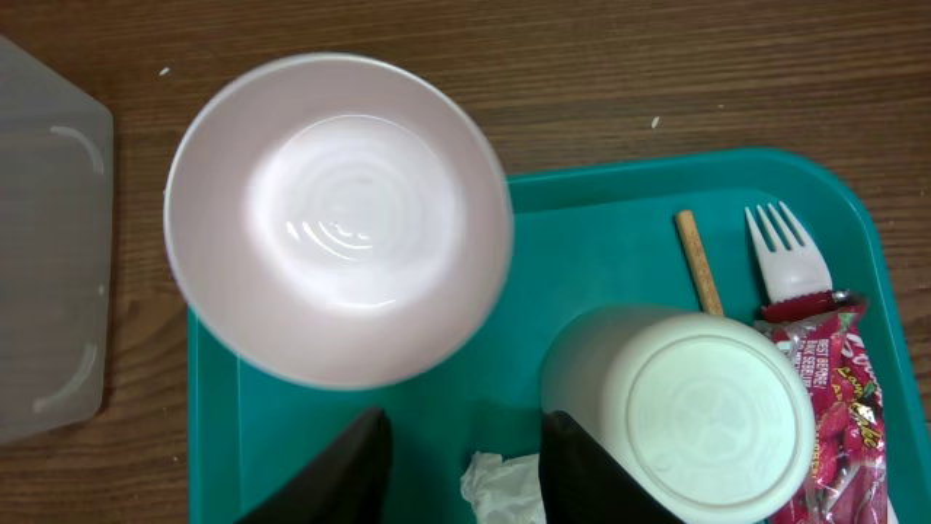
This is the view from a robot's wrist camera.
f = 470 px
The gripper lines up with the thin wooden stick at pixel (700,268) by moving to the right.
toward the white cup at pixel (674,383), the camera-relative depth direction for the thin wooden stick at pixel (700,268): closer
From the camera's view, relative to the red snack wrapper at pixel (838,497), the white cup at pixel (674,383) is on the left.
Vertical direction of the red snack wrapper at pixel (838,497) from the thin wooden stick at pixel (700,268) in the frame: down
